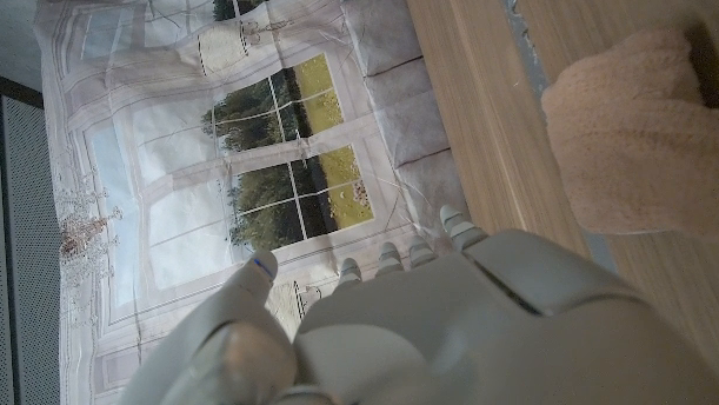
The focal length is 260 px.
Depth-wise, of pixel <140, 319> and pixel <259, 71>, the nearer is pixel <140, 319>.
